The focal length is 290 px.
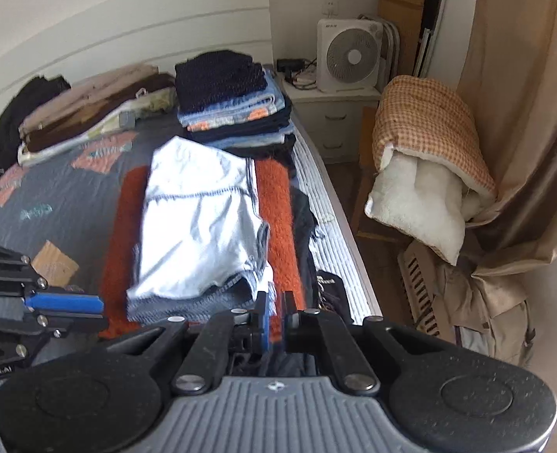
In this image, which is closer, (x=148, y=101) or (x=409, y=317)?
(x=409, y=317)

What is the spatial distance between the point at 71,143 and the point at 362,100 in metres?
1.22

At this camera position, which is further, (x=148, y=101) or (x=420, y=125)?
(x=148, y=101)

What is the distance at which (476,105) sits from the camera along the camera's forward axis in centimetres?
72.7

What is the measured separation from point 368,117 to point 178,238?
2.773 ft

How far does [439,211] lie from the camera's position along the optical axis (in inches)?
24.98

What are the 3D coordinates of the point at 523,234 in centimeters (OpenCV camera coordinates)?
(65.9, 1.9, 57.2)

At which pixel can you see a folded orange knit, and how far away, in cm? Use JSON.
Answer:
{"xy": [278, 201], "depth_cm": 29.1}

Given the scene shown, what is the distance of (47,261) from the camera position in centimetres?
58.9

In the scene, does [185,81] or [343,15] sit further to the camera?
[343,15]

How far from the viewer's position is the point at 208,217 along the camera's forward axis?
250 millimetres

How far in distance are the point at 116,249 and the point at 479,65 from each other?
3.396 feet

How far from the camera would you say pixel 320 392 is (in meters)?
0.05

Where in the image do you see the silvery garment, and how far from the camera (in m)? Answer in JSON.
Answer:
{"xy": [200, 216], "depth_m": 0.250}

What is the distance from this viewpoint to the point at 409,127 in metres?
0.63

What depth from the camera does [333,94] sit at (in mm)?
1122

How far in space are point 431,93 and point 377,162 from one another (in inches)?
12.34

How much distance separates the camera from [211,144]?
2.167 ft

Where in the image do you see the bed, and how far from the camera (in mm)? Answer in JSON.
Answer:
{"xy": [64, 201], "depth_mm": 728}

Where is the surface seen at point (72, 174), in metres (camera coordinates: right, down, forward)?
(-0.710, -0.181, 0.804)
